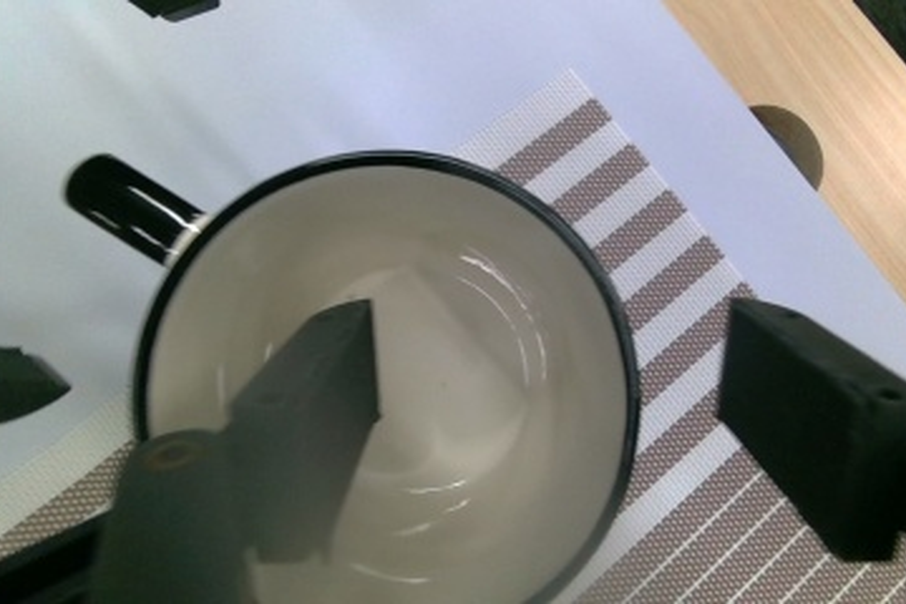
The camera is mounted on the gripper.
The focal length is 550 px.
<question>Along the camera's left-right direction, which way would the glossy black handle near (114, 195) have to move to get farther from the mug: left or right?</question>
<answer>left</answer>
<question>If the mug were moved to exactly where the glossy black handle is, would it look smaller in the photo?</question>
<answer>no</answer>
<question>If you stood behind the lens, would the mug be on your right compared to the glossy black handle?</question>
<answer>yes</answer>
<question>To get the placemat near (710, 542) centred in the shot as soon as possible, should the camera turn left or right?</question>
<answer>right</answer>
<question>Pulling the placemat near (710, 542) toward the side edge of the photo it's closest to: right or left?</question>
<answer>right</answer>
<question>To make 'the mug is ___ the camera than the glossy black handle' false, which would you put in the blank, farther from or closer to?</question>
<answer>closer to</answer>
